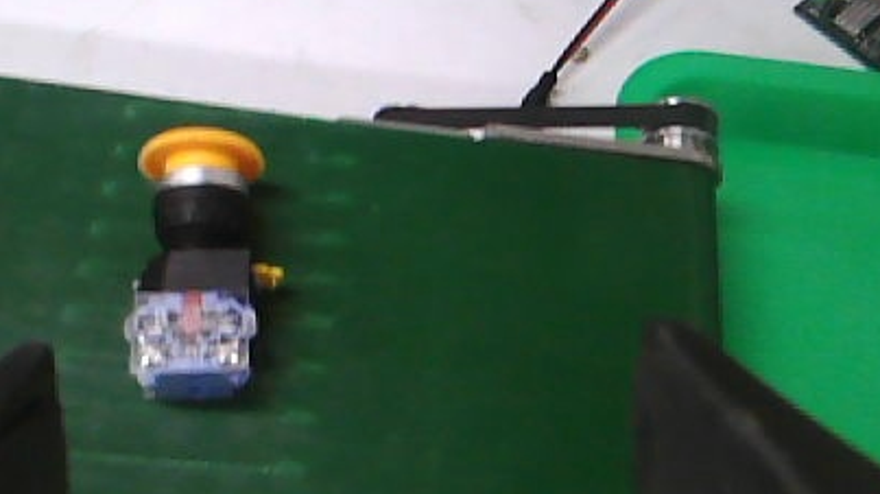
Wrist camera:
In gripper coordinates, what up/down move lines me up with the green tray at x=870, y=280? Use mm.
Down by 127 millimeters.
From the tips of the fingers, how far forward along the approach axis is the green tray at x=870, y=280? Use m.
~0.263 meters.
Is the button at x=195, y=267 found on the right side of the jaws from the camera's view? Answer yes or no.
No.
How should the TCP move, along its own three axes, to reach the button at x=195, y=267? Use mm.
Left by 45 millimeters, then down by 75 millimeters, then forward by 173 millimeters.
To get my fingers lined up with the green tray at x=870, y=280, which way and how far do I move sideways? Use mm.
Right by 194 millimeters.
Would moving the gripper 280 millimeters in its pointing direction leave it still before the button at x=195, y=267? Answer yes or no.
No.
